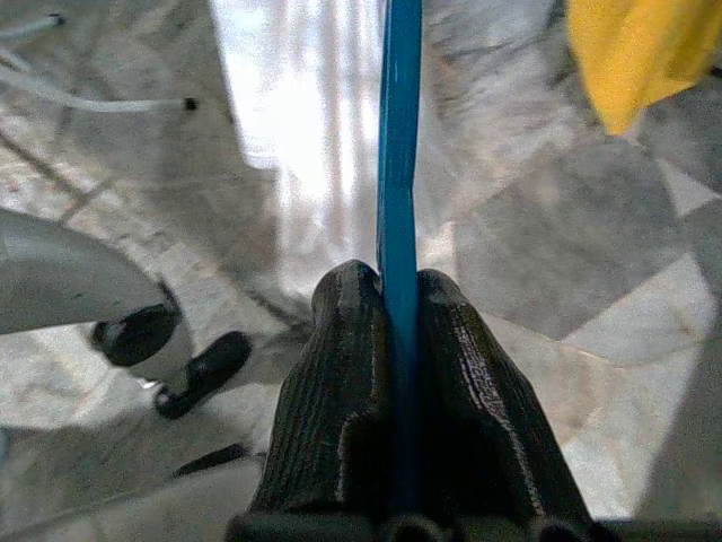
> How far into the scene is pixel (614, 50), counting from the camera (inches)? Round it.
around 26 inches
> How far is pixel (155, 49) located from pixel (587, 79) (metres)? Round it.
around 0.91 metres
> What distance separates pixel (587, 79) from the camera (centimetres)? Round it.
around 73 centimetres
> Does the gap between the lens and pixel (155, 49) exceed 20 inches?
yes
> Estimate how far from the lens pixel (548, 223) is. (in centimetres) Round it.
around 82 centimetres
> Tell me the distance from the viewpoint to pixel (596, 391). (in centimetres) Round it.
around 70 centimetres
